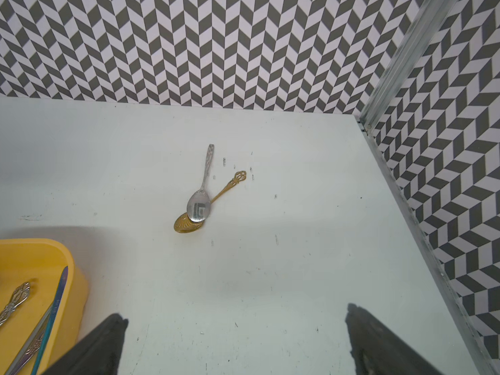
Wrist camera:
TCP lateral offset to the gold spoon @ column 184, row 224: left 6 centimetres
fingertips → the small silver spoon @ column 199, row 202: 28 centimetres
fingertip approach offset of the gold spoon @ column 184, row 224: 22 centimetres
